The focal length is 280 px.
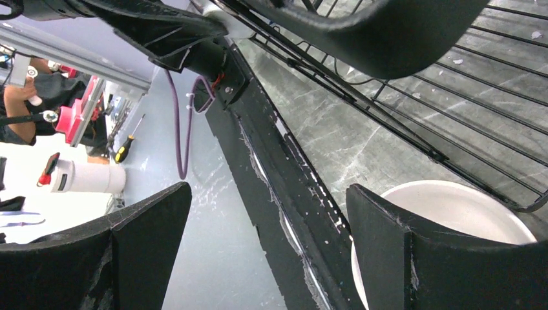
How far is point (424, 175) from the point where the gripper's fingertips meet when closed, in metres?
0.172

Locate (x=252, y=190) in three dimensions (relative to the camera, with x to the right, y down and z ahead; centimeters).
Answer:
(-3.8, 5.3, 40.0)

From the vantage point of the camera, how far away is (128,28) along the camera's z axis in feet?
0.800

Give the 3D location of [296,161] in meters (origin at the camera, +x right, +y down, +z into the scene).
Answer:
(0.022, 0.010, 0.358)

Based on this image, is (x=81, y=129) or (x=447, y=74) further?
(x=81, y=129)

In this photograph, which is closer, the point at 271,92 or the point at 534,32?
the point at 534,32

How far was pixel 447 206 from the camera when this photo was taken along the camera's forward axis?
18.7 cm

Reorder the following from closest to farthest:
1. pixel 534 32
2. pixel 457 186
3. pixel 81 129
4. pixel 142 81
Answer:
1. pixel 457 186
2. pixel 534 32
3. pixel 142 81
4. pixel 81 129

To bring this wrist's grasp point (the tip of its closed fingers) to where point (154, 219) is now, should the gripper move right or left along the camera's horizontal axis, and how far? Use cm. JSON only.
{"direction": "left", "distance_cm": 4.2}

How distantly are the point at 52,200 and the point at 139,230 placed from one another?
2889 millimetres

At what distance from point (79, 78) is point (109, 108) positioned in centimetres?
57.4

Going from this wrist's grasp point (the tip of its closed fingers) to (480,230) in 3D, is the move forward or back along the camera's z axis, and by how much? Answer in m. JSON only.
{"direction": "forward", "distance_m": 0.027}

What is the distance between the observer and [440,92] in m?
0.258

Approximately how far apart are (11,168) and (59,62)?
2222 millimetres

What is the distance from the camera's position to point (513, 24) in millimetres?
230

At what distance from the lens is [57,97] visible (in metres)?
1.251

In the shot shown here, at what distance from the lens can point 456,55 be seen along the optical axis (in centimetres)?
25.5

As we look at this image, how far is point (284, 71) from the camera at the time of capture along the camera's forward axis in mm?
411

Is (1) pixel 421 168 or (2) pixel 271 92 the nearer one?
(1) pixel 421 168

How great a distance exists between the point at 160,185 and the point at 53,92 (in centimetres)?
105.4

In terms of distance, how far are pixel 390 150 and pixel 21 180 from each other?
2900 mm

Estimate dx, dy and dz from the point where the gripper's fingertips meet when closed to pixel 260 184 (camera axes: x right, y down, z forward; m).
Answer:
(-0.020, 0.024, 0.242)

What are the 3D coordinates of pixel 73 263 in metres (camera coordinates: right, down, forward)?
(-0.048, 0.026, 0.066)

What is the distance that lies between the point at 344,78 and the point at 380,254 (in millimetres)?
269

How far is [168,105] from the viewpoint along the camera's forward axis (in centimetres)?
65.6

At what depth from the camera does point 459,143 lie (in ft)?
0.782

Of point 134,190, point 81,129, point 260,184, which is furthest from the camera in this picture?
point 81,129
